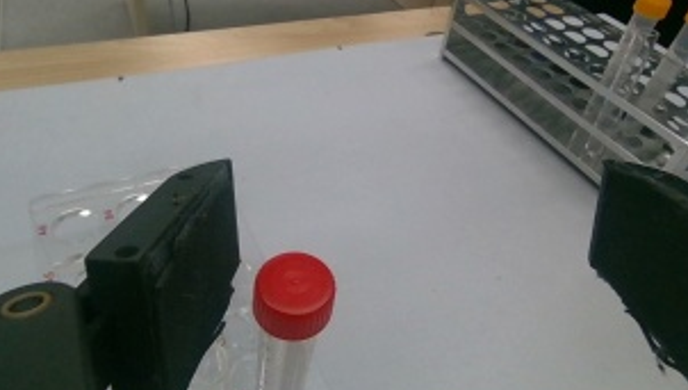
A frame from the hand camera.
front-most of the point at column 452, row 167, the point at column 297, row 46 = the point at column 452, row 167
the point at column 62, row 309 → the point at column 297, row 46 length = 479 mm
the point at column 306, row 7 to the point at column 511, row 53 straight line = 1823 mm
